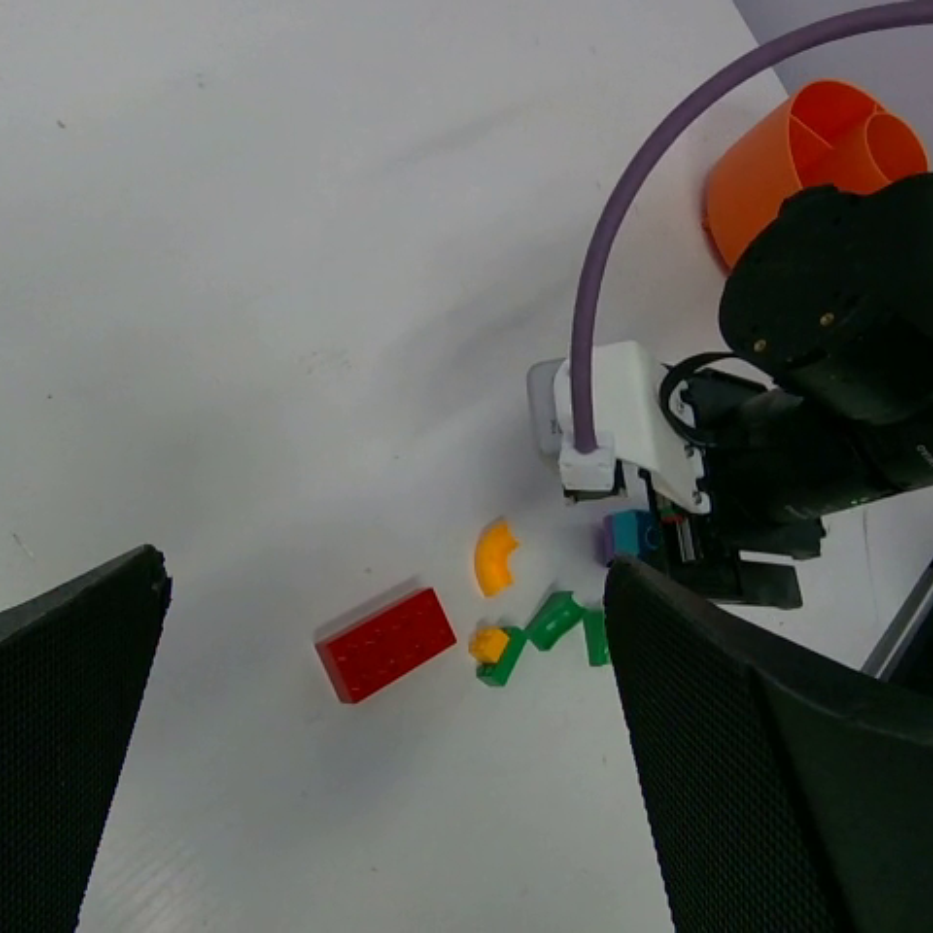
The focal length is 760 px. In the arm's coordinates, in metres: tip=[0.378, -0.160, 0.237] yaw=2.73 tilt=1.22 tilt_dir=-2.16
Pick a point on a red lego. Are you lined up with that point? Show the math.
Red lego: pixel (372, 652)
Going straight down, the gripper lands at: (182, 638)
Gap right in the image ≈ 0.087 m
Gap up in the image ≈ -0.004 m
Image right, in the arm's axes = (cos(yaw), sin(yaw)) = (cos(2.73), sin(2.73)) = (-0.916, 0.400)
Image up, in the arm's axes = (-sin(yaw), cos(yaw)) = (-0.400, -0.916)
Move = gap right · image right + gap up · image up = 0.087 · (-0.916, 0.400) + (-0.004) · (-0.400, -0.916) = (-0.078, 0.038) m
New position = tip + move = (0.378, -0.160) + (-0.078, 0.038) = (0.300, -0.122) m
Length of the move = √((-0.078)² + 0.038²) = 0.087 m
Lined up (within 0.02 m)? 0.087 ≥ 0.02, so no
